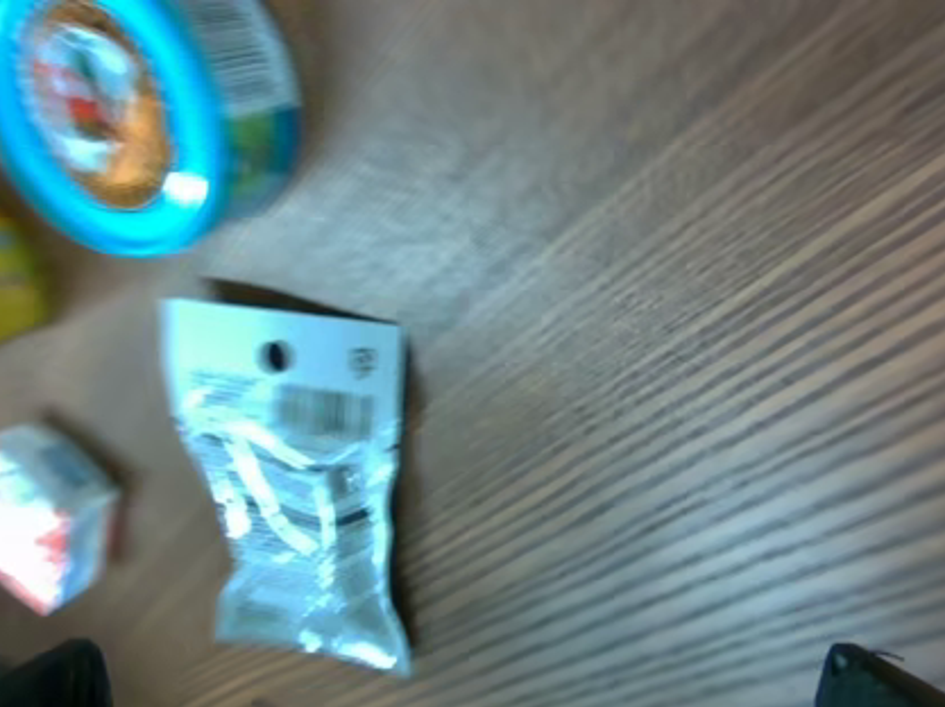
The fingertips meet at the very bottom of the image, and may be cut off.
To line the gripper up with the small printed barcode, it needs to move 4.1 cm left.
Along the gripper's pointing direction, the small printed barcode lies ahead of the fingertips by 12.6 cm.
